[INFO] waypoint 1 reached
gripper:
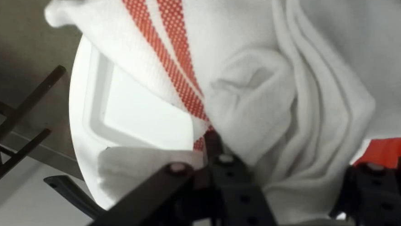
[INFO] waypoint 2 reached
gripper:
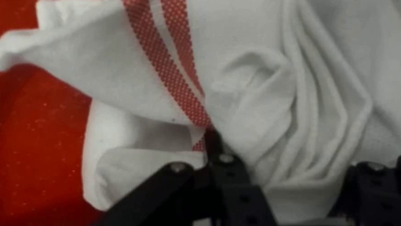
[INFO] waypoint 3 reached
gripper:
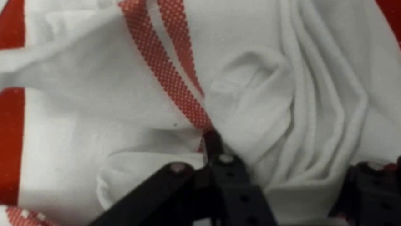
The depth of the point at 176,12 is 14.2 cm.
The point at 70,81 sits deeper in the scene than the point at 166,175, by 2.9 cm.
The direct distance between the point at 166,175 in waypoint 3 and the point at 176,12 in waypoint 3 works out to 7.0 cm.
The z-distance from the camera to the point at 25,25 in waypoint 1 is 134.4 cm.
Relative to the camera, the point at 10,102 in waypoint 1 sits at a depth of 165.6 cm.
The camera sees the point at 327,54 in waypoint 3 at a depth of 13.7 cm.
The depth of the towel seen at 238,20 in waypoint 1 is 14.1 cm.
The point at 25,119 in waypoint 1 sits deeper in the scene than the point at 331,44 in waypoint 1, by 154.8 cm.
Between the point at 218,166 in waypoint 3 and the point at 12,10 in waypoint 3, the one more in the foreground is the point at 218,166 in waypoint 3.
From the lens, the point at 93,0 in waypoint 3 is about 14.9 cm away.
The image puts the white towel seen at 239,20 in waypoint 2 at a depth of 14.0 cm.
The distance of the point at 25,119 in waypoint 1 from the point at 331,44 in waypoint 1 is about 182.0 cm.
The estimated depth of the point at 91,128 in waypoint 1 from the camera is 49.6 cm.
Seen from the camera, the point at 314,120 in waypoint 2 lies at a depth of 13.3 cm.
